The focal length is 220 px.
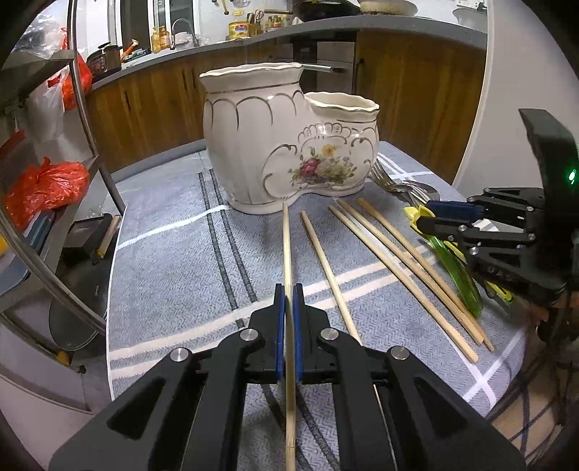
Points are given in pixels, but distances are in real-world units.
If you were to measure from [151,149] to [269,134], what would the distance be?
5.087 ft

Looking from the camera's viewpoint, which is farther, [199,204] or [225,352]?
[199,204]

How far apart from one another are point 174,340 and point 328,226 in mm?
155

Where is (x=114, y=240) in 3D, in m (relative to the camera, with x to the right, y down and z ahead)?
(-0.650, 0.008, 0.655)

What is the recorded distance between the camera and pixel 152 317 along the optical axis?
13.4 cm

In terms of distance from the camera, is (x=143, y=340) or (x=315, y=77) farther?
(x=315, y=77)

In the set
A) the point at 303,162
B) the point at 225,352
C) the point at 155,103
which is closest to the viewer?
the point at 225,352

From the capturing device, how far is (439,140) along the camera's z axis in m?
0.379

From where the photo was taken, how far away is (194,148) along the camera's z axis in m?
1.424

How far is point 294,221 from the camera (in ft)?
0.668

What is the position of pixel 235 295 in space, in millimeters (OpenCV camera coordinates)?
(-36, 40, 151)

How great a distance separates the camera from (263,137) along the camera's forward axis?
14.7 cm

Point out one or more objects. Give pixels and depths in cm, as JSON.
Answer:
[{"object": "holder", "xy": [290, 138], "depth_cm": 15.5}]

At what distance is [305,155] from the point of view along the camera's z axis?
0.579 ft

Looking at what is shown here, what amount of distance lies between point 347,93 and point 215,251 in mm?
659

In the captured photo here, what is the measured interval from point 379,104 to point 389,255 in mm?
521

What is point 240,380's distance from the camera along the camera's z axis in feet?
0.180

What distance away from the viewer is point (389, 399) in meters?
0.049
